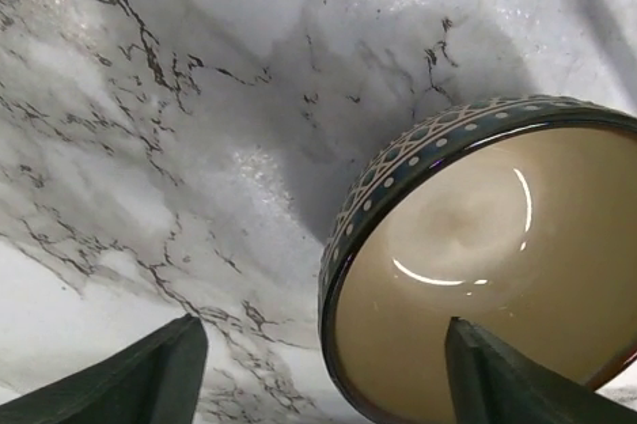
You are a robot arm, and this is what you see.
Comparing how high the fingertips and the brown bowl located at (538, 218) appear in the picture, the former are lower.
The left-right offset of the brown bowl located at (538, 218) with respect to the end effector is 7.5 cm to the right.
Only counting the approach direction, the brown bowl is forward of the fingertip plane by 5.3 cm.
